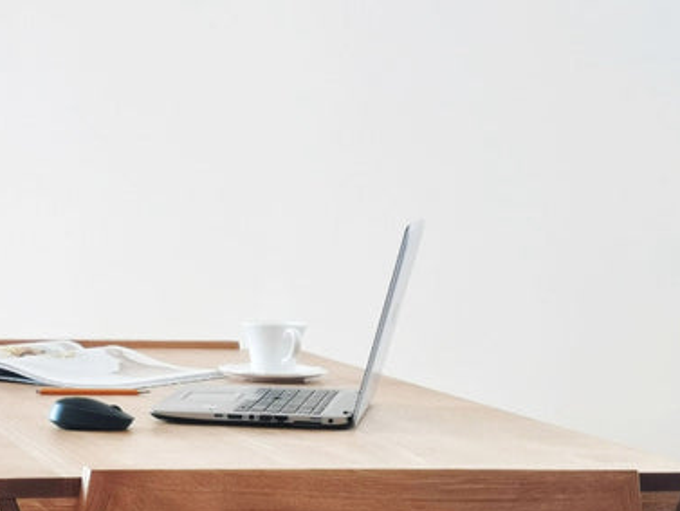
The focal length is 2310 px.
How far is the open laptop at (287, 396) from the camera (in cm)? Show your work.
Opposite edges: (154, 417), (423, 227)
Real size across the view: about 37.1 cm
Size in pixels = sqrt((423 - 154)^2 + (417 - 227)^2) = 329 px
Distance from the camera = focal length * real size / size in pixels = 2310 * 37.1 / 329 = 260.5 cm
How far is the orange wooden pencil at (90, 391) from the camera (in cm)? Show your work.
Opposite edges: (37, 391), (144, 391)
Real size across the view: about 13.5 cm
Size in pixels = 144 - 37 = 107 px
Distance from the camera = focal length * real size / size in pixels = 2310 * 13.5 / 107 = 291.4 cm
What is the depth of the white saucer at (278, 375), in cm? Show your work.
Opposite edges: (218, 371), (325, 372)
Real size across the view: about 14.4 cm
Size in pixels = sqrt((325 - 218)^2 + (372 - 371)^2) = 107 px
Distance from the camera = focal length * real size / size in pixels = 2310 * 14.4 / 107 = 310.9 cm
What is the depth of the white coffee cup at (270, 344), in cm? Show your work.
Opposite edges: (242, 343), (302, 343)
Real size across the view: about 8.0 cm
Size in pixels = 302 - 242 = 60 px
Distance from the camera = focal length * real size / size in pixels = 2310 * 8.0 / 60 = 308.0 cm
